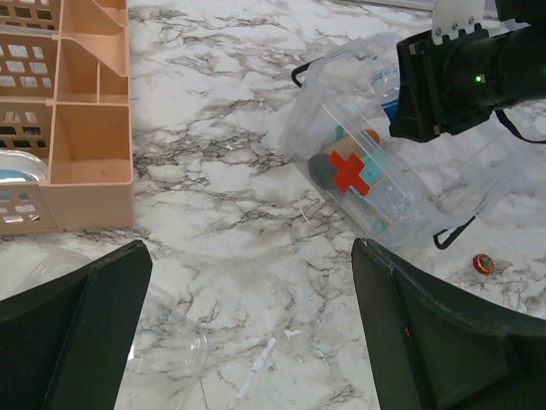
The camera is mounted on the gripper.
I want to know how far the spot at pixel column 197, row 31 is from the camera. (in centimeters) 54.4
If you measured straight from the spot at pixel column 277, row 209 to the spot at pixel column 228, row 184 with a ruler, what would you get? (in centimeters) 6.3
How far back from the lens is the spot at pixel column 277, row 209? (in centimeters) 44.7
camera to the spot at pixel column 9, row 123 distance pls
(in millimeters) 342
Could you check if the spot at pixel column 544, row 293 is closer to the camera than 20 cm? nope
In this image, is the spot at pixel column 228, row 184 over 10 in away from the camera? yep
